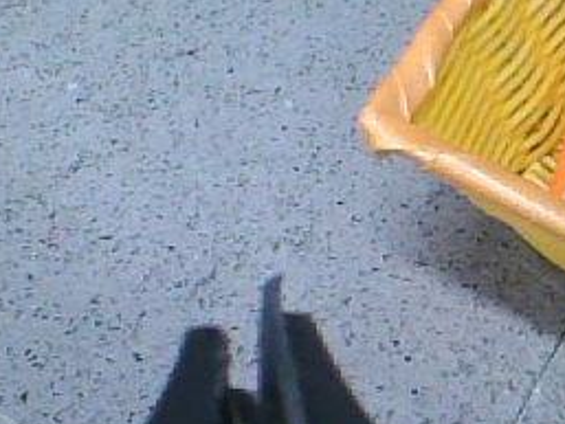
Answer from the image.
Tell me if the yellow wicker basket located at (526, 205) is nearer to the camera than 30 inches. yes
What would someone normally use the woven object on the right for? holding or carrying things
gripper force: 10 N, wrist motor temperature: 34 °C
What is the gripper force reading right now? 10 N
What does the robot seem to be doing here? It seems to be moving its gripper near a basket, perhaps to pick something up or put it in.
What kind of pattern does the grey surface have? small dark speckles
